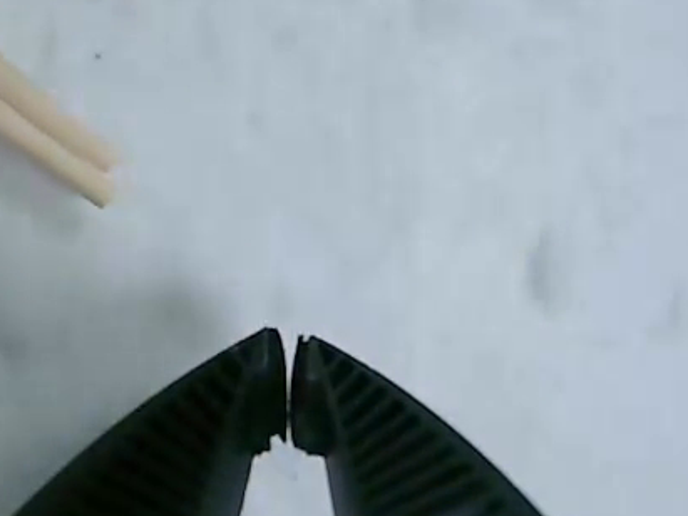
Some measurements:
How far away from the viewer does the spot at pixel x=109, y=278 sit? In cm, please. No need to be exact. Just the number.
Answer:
15
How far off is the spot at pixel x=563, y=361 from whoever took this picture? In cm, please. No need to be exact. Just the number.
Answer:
19
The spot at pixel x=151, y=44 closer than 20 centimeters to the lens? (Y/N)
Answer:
Y
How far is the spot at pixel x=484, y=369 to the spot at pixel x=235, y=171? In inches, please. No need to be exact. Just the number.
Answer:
3
